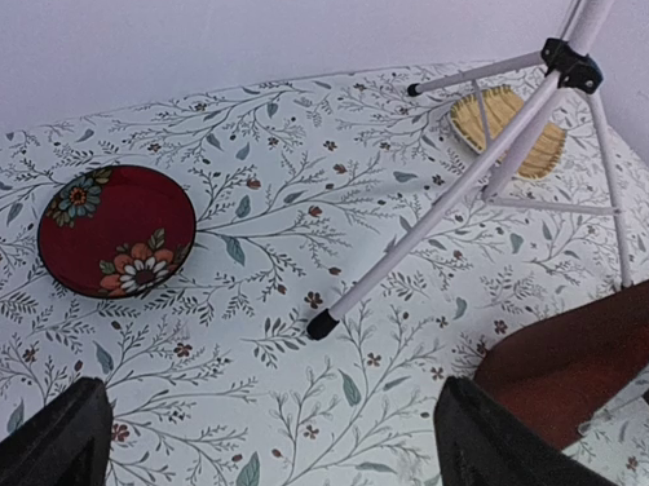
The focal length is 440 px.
Please say distance from gripper finger tip until the plate at pixel (115,233). (Unit: centimeters) Format: JSON -> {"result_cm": 35.6}
Does the tripod leg at pixel (329,319) lie left or right of the jaws? Format: JSON -> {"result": "right"}
What distance along the pointing axis separates the jaws from the tripod leg at pixel (329,319) (centimeters)? Format: JSON -> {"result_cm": 21.4}
